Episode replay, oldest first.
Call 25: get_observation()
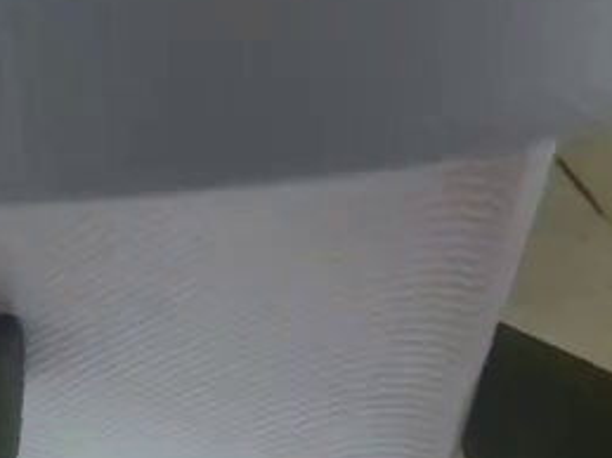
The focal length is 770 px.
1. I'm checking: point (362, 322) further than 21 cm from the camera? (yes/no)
No
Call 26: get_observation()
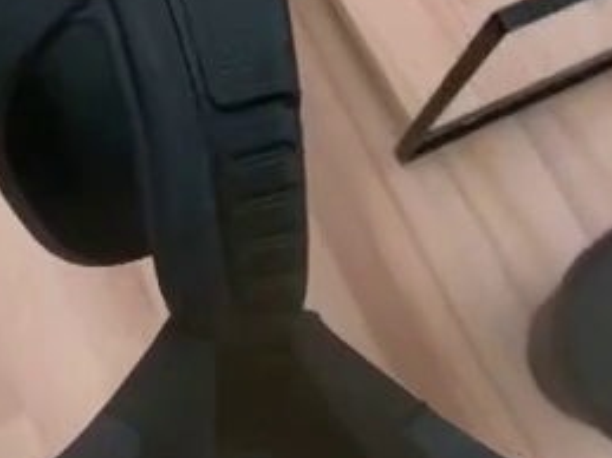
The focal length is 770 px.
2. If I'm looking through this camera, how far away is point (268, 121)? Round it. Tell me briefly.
About 9 cm.
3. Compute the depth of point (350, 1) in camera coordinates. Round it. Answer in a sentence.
It's 47 cm away.
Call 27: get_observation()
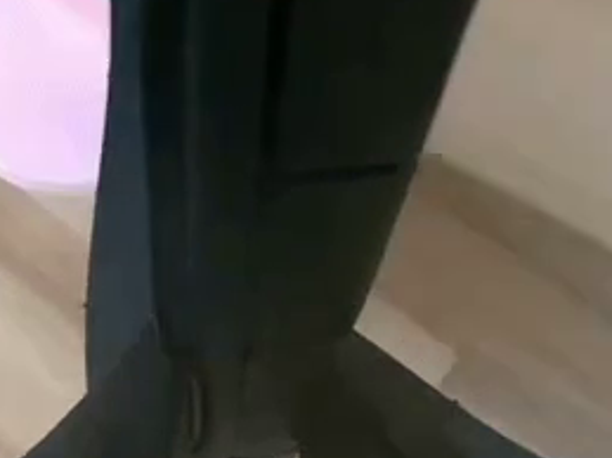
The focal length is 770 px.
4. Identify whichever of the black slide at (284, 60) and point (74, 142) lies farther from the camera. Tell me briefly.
point (74, 142)
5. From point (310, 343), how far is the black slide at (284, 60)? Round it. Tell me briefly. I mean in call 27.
4 cm or so.
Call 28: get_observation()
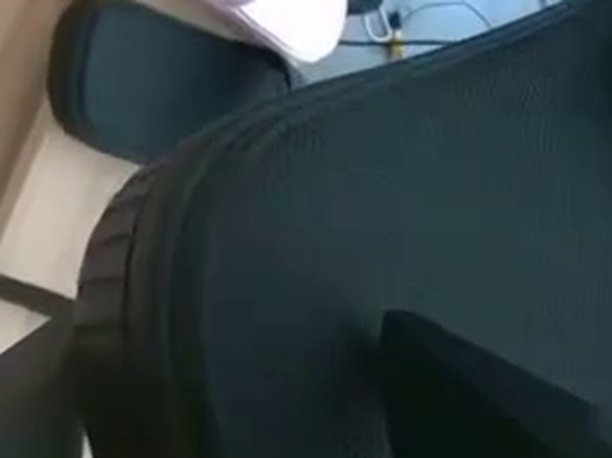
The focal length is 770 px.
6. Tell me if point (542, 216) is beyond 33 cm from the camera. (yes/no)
No
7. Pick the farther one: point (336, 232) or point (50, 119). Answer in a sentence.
Point (50, 119) is farther.
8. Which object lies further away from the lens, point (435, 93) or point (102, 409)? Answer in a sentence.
The more distant is point (435, 93).
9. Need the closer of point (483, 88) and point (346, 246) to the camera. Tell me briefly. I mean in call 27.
Point (346, 246), I think.
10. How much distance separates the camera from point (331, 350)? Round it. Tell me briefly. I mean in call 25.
About 12 cm.
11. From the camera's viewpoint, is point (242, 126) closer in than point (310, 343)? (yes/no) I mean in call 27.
Yes
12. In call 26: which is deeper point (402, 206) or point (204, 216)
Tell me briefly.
Farther: point (402, 206)
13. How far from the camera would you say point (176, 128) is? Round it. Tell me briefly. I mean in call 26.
9 cm.
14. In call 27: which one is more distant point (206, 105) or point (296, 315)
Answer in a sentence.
It would be point (296, 315).
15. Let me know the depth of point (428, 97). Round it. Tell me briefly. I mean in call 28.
Somewhere near 13 cm.
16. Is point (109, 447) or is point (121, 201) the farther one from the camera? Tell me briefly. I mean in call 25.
Point (109, 447).
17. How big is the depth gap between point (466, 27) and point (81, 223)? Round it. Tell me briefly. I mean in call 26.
Approximately 35 cm.
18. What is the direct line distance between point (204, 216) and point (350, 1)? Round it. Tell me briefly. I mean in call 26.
Somewhere around 41 cm.
